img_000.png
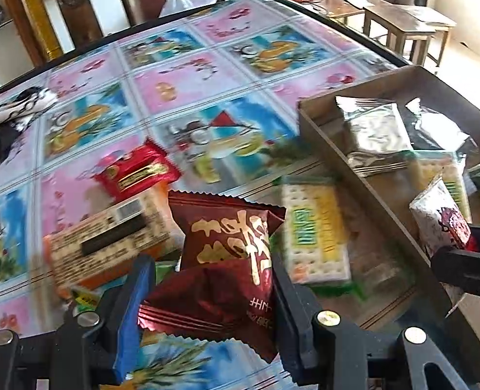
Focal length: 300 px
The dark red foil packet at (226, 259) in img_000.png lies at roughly 3.8 inches from the camera.
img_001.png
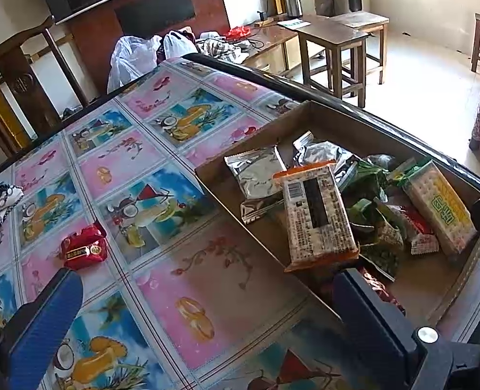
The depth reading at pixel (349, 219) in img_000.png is 9.4 inches.
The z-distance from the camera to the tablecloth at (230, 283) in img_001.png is 11.4 inches.
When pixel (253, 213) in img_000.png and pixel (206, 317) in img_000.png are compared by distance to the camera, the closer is pixel (206, 317) in img_000.png.
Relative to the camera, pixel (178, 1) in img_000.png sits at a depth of 45.1 inches.
